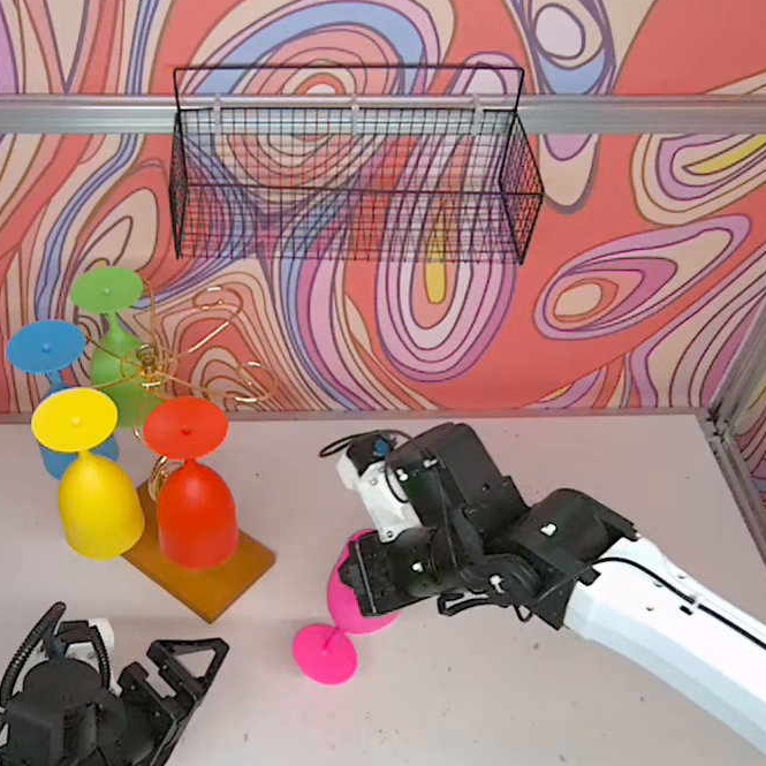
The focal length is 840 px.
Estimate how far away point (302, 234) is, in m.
1.077
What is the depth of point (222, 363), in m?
1.207
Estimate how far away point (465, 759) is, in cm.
91.0
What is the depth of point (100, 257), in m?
1.081
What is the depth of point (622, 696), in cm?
95.5
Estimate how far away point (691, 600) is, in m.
0.506
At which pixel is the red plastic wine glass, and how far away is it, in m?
(199, 523), 0.840 m
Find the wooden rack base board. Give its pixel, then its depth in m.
(212, 592), 1.026 m
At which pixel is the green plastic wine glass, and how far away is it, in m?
(118, 364), 0.841 m
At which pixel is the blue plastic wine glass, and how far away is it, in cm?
(51, 348), 82.4 cm
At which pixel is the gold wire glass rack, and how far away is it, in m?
(172, 339), 1.183 m
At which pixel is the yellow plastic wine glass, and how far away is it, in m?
(103, 516), 0.840 m
